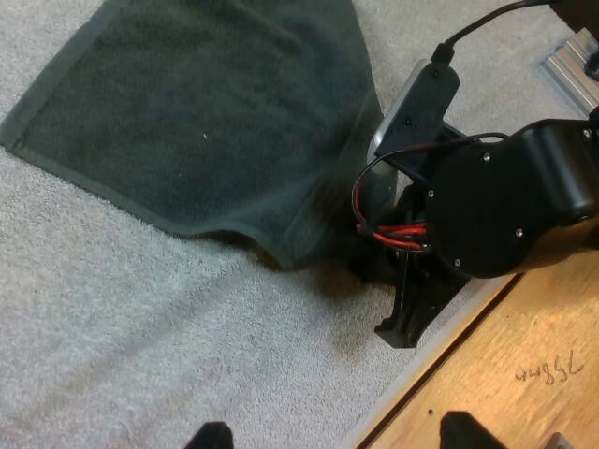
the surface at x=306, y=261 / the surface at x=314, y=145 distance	94 mm.
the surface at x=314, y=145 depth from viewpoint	408 mm.
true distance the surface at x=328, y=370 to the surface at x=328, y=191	119 mm.
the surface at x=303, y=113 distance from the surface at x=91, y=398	234 mm.
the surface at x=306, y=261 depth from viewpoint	360 mm.
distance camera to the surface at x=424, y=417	393 mm.
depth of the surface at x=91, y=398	314 mm.
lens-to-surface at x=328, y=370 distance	372 mm.
